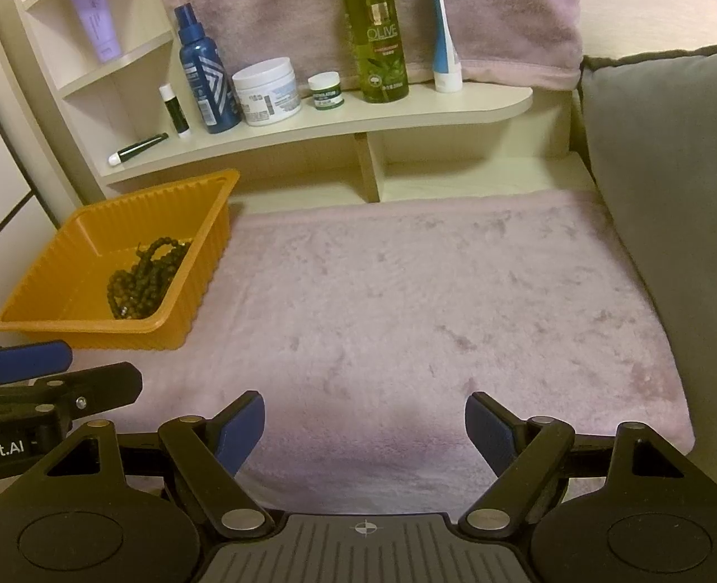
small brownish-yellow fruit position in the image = Not in frame
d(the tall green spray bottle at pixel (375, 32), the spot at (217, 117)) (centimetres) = 19.1
